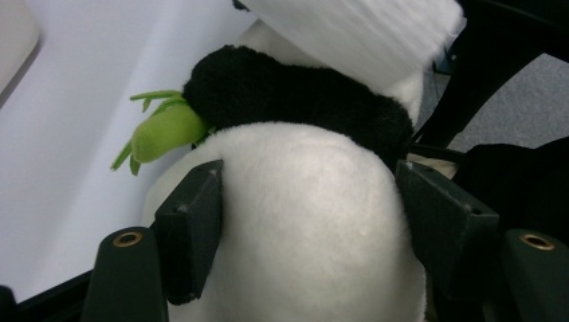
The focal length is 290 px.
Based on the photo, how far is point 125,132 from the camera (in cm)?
23.3

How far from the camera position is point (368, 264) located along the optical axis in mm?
84

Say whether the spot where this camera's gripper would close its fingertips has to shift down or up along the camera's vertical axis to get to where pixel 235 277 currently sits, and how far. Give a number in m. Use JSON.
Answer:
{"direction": "down", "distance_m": 0.029}

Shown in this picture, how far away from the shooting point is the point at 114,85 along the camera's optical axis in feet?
0.82

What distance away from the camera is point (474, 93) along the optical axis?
41.3 cm

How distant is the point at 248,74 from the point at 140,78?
166 millimetres

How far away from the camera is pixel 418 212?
0.284 ft

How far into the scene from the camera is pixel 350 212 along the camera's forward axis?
8.6 centimetres

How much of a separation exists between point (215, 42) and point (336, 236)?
0.26 metres

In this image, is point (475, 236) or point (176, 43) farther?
point (176, 43)

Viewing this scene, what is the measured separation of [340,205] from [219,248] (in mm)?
42

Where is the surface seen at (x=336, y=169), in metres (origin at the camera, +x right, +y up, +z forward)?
(0.016, -0.003, 0.090)

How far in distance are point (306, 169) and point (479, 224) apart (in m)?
0.05

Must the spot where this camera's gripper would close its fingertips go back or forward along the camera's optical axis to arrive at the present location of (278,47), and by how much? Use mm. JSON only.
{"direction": "forward", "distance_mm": 23}

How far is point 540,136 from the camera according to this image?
1119 millimetres

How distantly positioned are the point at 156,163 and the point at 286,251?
0.17 metres

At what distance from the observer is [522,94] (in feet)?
3.95

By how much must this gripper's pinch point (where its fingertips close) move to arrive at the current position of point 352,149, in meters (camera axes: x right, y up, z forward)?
(0.013, 0.011, -0.015)

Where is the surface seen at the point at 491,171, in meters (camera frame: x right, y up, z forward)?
(0.246, -0.012, 0.344)

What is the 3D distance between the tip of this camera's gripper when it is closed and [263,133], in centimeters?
2.7

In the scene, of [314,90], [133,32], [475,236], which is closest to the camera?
[475,236]

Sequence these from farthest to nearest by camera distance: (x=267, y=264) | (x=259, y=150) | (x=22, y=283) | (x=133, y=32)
(x=133, y=32)
(x=22, y=283)
(x=259, y=150)
(x=267, y=264)

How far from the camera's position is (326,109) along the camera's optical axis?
13.3 cm

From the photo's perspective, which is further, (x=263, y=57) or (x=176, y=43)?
(x=176, y=43)

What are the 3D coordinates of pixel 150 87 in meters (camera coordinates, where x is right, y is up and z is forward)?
(-0.117, 0.064, 0.254)

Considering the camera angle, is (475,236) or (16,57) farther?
(16,57)

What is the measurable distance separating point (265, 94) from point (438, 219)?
0.300 feet
